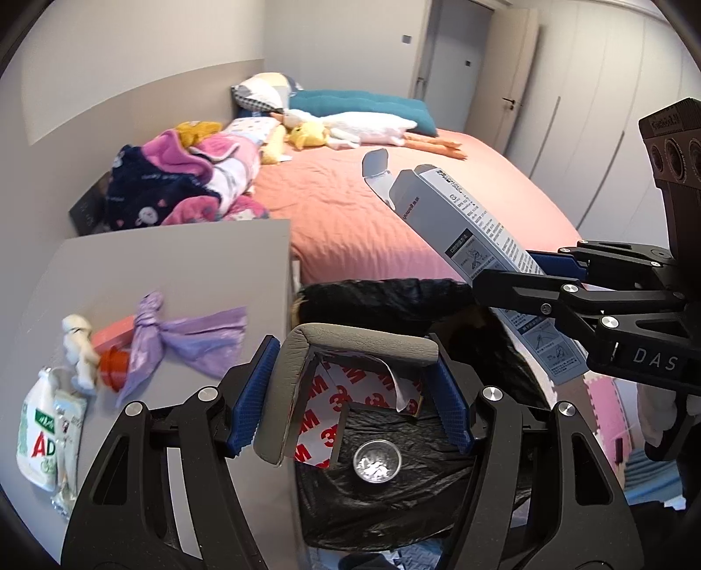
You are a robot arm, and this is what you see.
At what distance from the camera does pixel (x=304, y=132) appear in meters? Answer: ~1.22 metres
At what distance from the camera does pixel (x=171, y=276) appear in meters? Answer: ~0.28 metres
At what distance from the camera does pixel (x=359, y=127) appear in meters? Answer: ~1.33 metres
